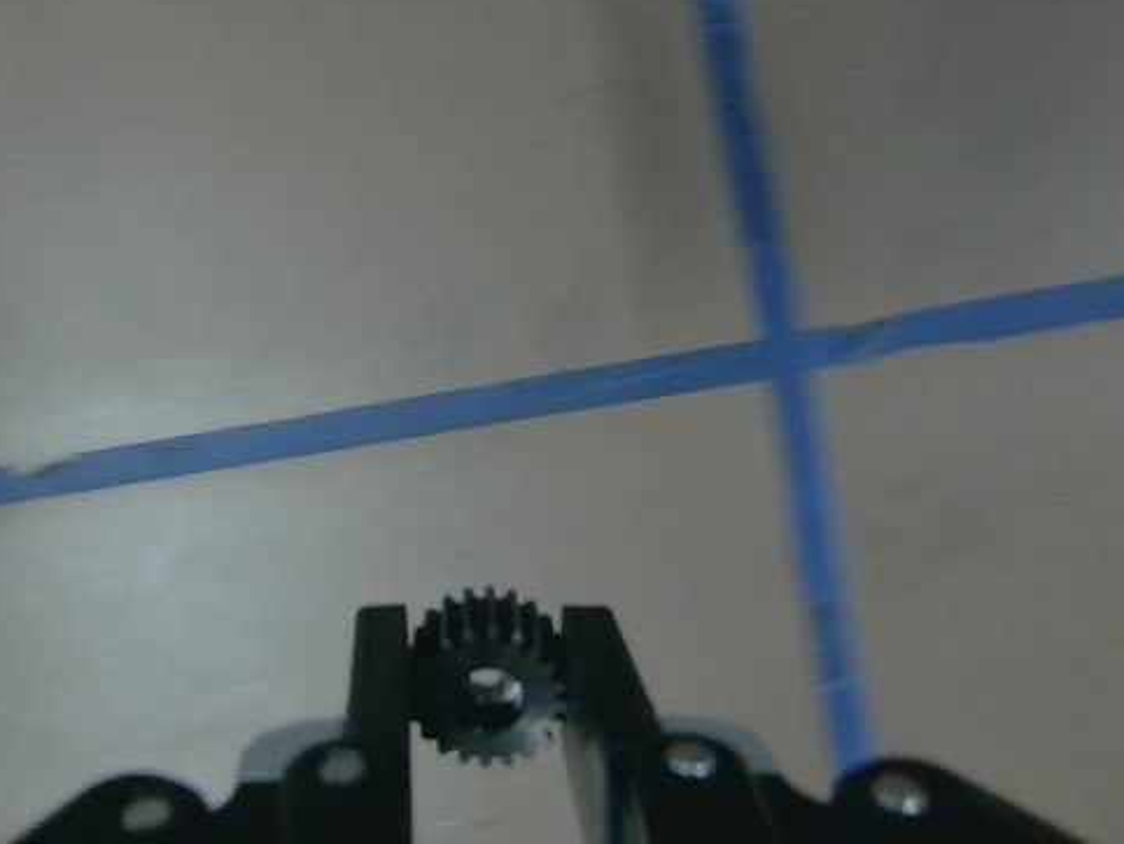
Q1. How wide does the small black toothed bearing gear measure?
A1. 0.019 m.

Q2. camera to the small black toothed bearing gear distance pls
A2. 0.140 m.

